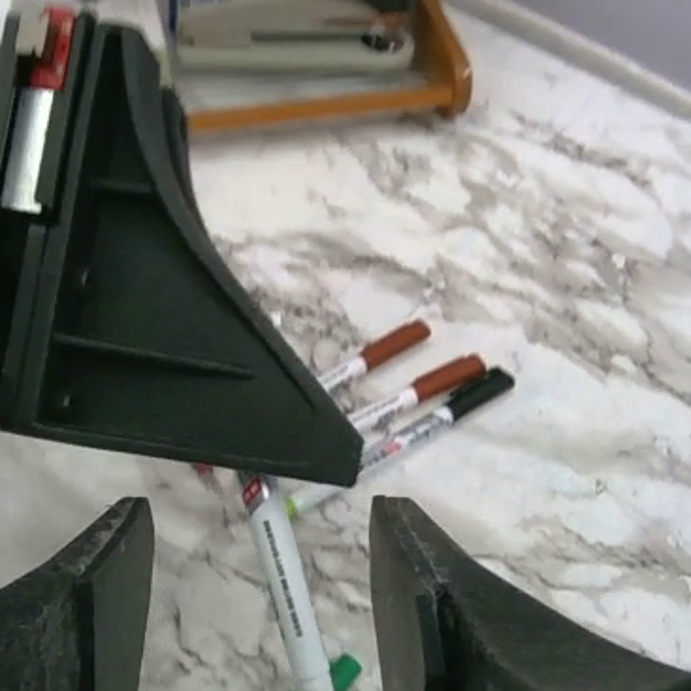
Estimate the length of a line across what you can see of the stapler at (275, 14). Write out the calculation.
Real size ≈ 14.8 cm
Endpoints: (170, 14), (409, 14)
Apparent size = 409 − 170 = 239 px
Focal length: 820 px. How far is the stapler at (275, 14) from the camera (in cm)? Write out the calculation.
Distance = focal length × real size / apparent size = 820 × 14.8 / 239 = 50.8 cm
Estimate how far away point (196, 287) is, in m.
0.199
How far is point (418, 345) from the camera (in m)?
0.435
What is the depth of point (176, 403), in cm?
19.8
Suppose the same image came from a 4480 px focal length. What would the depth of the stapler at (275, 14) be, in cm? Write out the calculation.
Distance = focal length × real size / apparent size = 4480 × 14.8 / 239 = 277.4 cm
